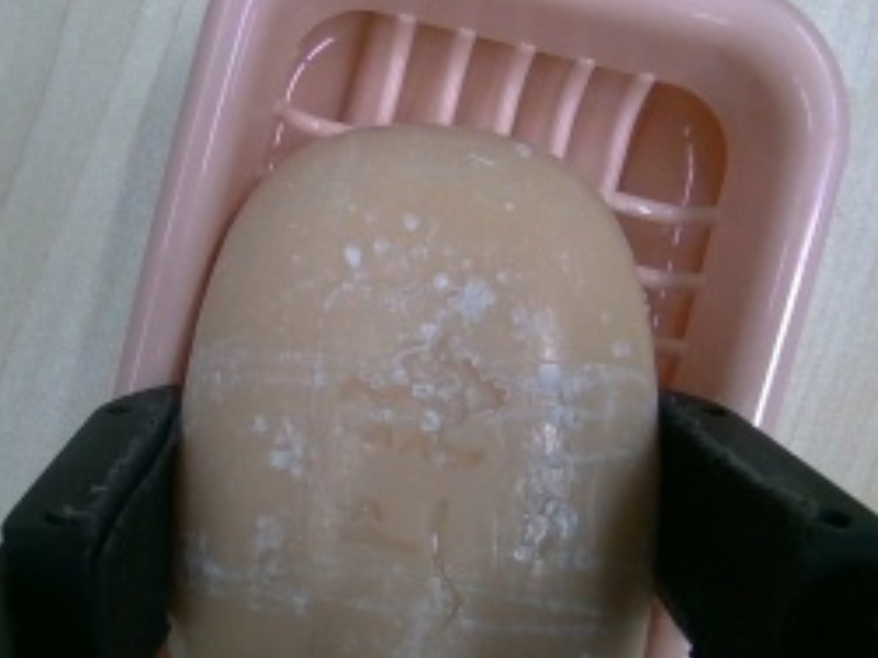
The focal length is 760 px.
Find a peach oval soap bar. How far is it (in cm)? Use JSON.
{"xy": [418, 470], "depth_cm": 7.3}
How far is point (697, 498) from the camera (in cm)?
8.0
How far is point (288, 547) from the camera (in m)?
0.07
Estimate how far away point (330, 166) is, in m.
0.08
